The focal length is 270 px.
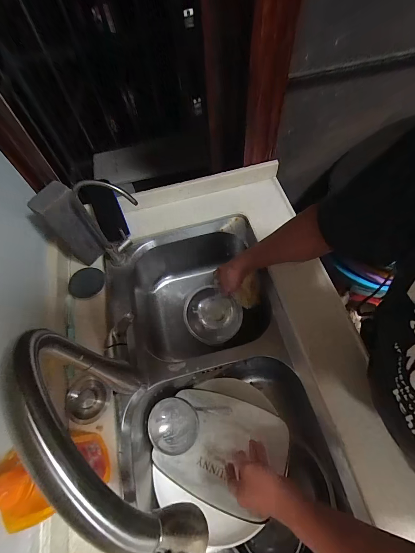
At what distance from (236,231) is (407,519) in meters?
0.650

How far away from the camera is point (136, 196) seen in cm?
74.9

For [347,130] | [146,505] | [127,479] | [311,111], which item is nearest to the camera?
[127,479]

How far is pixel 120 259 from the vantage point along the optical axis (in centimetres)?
72.3

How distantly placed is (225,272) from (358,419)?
382mm

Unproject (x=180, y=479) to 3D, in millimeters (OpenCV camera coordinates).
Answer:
(-57, 425, 571)

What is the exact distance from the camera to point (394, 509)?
1.440ft

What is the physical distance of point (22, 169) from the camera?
629 millimetres

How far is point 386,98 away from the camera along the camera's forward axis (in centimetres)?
68.3

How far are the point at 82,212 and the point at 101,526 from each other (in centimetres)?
54.0

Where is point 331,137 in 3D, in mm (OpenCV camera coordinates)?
(348, -391, 765)

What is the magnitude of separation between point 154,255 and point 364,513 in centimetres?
68.3

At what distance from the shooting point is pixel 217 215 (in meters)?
0.754

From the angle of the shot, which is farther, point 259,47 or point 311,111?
point 311,111

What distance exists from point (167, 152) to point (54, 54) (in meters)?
0.637

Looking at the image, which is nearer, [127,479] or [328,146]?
[127,479]

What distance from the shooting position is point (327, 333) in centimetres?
54.4

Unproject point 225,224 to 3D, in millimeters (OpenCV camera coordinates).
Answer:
(51, -144, 759)

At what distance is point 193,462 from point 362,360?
1.370 feet

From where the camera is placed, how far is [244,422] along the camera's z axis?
596 mm

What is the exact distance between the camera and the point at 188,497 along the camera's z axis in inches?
21.54

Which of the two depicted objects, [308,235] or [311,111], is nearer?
[308,235]

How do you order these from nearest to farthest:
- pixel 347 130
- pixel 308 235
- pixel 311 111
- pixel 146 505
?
1. pixel 308 235
2. pixel 146 505
3. pixel 311 111
4. pixel 347 130
